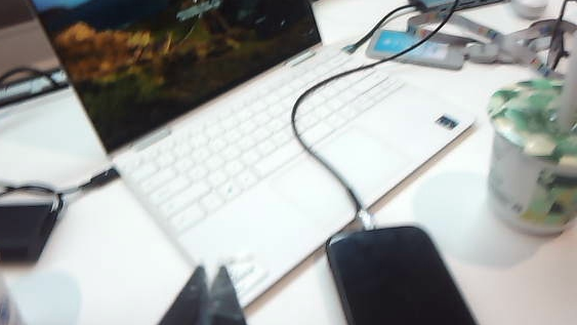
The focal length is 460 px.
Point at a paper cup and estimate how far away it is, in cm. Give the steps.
Location: (532, 177)
Opposite edges: (532, 81), (532, 232)
Size in pixels = 232 - 81 = 151 px
Real size ~ 11.1 cm
Distance from the camera = focal length * real size / size in pixels = 460 * 11.1 / 151 = 33.8 cm
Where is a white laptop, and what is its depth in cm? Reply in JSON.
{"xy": [177, 18], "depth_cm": 47.7}
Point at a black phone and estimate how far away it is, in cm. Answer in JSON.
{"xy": [398, 291], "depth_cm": 31.2}
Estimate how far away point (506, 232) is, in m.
0.36
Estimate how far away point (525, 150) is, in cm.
29.7
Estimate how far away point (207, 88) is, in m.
0.50
